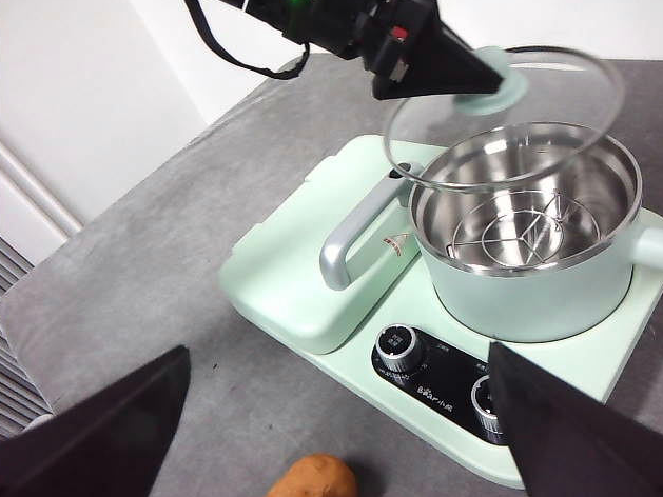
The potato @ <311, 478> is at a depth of 352 millimetres.
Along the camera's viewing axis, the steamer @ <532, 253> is 365 millimetres out.
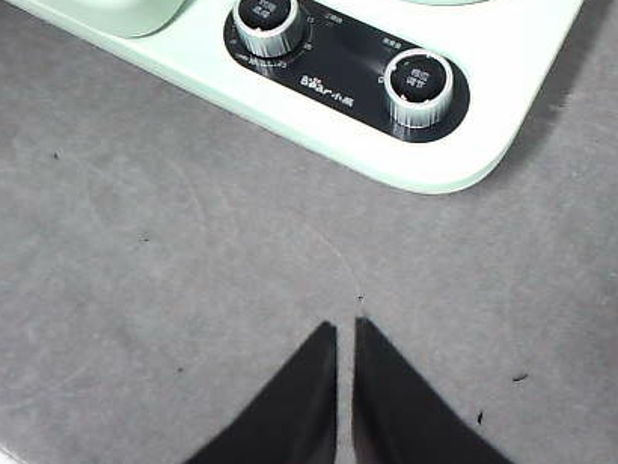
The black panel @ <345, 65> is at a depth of 341 millimetres.
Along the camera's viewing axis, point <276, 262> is 377 millimetres out.
